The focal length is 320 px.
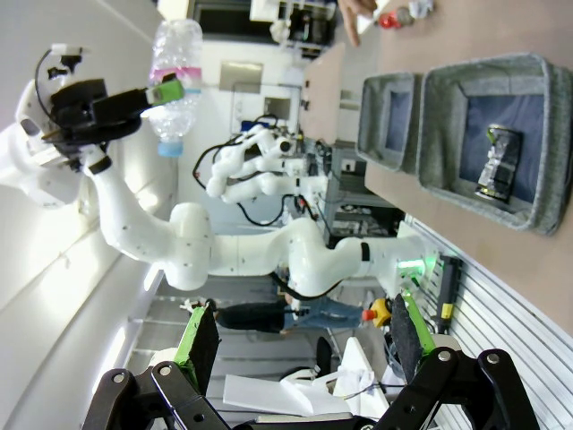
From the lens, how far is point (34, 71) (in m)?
1.49

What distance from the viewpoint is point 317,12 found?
4.07m

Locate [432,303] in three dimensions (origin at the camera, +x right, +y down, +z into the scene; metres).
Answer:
(0.404, 0.221, 0.821)

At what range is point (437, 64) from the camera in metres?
0.61

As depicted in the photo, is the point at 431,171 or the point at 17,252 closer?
the point at 431,171

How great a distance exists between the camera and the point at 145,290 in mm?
3945

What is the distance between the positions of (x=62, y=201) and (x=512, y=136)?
67.8 centimetres

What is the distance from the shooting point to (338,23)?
3886 mm

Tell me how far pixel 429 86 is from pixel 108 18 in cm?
315.5

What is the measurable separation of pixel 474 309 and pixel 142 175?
400.2 centimetres

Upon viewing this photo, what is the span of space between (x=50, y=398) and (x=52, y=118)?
2343 mm

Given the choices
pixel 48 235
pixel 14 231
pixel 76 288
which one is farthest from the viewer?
pixel 76 288

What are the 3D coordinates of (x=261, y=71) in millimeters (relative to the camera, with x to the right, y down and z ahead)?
(-397, -2541, 5117)

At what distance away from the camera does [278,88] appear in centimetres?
524.3

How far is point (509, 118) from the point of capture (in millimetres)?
409

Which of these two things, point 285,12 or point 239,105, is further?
point 239,105

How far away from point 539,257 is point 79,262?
283.8cm

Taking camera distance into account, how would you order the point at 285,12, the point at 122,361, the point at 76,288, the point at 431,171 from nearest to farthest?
the point at 431,171
the point at 76,288
the point at 122,361
the point at 285,12

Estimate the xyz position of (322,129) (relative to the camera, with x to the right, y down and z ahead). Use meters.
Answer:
(0.242, -0.605, 2.073)

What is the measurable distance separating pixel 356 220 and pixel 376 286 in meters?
0.59

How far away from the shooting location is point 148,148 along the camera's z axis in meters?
3.99

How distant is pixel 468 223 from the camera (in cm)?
52.9

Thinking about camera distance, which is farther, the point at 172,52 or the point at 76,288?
the point at 76,288
